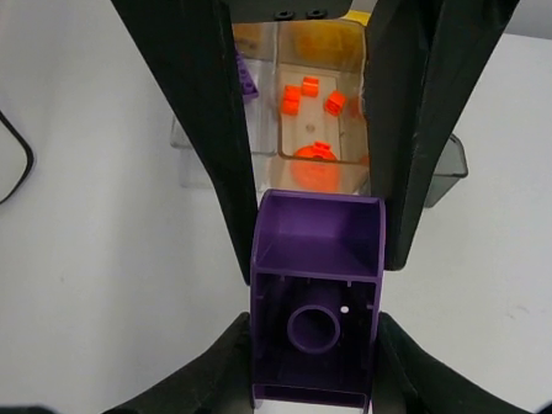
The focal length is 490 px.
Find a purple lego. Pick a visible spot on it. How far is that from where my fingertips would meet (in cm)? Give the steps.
Where the fingertips would meet: pixel (312, 326), depth ~ 14.9 cm
Purple lego: pixel (317, 271), depth ~ 11.8 cm
Ahead = object depth - fingertip depth = 11.8 - 14.9 = -3.1 cm
Right of the fingertips ~ 0.2 cm
Down from the fingertips ~ -1.8 cm
Total distance = sqrt(ahead**2 + right**2 + down**2) = sqrt((-3.1)**2 + 0.2**2 + (-1.8)**2) = 3.6 cm
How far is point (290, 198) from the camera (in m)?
0.132
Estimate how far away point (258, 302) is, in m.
0.121
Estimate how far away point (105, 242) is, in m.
0.382
